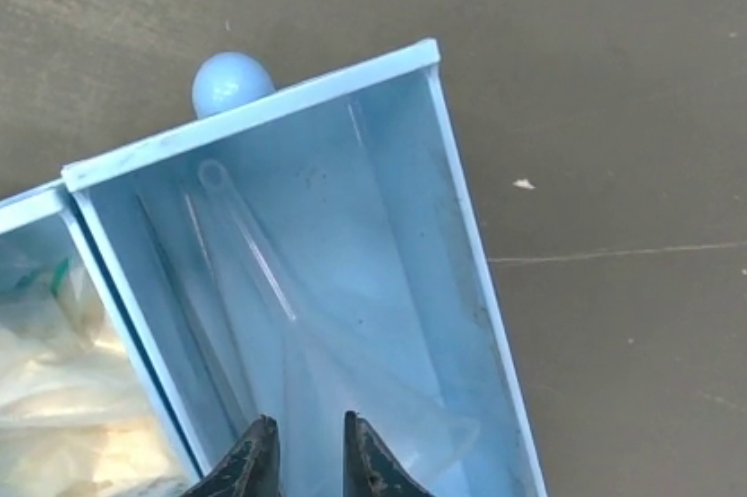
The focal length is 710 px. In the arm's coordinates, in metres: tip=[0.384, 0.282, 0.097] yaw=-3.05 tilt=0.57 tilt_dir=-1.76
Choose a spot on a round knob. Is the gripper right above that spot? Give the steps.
Round knob: pixel (230, 79)
Where the gripper would land: (271, 332)
Gap right in the picture ≈ -0.012 m
Gap up in the picture ≈ 0.072 m
Picture right, in the arm's axes = (cos(yaw), sin(yaw)) = (cos(-3.05), sin(-3.05)) = (-0.996, -0.091)
Picture up, in the arm's axes = (-sin(yaw), cos(yaw)) = (0.091, -0.996)
Move = gap right * picture right + gap up * picture up = -0.012 * (-0.996, -0.091) + 0.072 * (0.091, -0.996) = (0.019, -0.071) m
Target = tip + move = (0.384, 0.282) + (0.019, -0.071) = (0.403, 0.211) m
Length of the move = sqrt(0.019^2 + (-0.071)^2) = 0.073 m
Lined up (within 0.02 m)? 0.073 >= 0.02, so no
